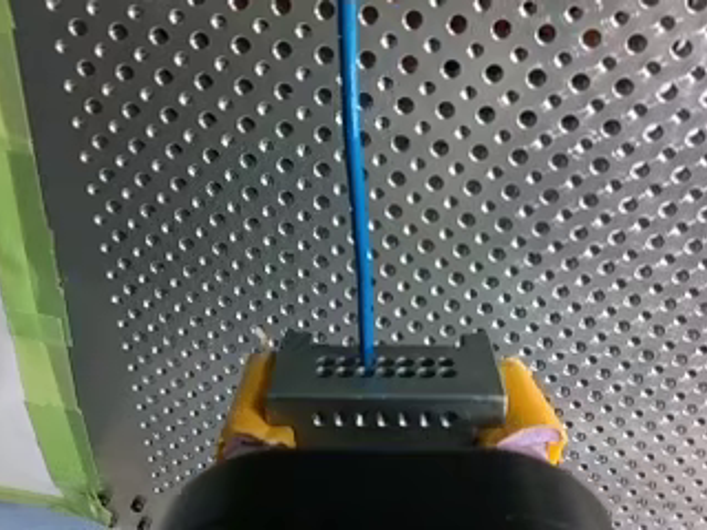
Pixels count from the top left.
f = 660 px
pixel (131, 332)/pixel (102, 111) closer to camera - Pixel (102, 111).
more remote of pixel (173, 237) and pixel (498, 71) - Pixel (173, 237).
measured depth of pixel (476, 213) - 36 cm.
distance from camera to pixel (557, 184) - 34 cm.
